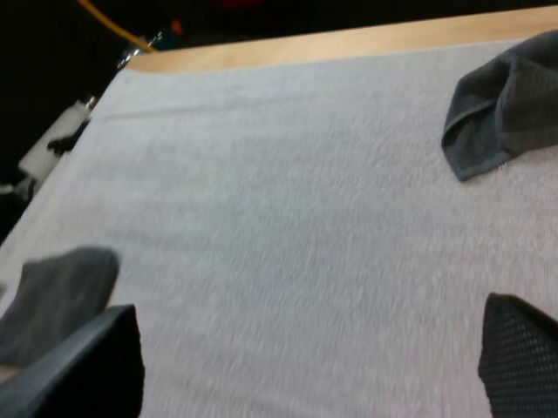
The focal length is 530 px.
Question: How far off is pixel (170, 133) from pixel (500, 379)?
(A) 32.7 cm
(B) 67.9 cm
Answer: B

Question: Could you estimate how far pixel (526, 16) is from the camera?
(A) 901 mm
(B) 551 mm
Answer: B

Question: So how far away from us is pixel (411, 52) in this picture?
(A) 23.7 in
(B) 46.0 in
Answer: A

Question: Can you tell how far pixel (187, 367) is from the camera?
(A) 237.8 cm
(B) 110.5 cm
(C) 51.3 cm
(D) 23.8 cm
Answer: C

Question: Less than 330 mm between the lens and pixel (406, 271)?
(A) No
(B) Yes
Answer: A

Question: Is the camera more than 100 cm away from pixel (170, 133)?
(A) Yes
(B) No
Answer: B

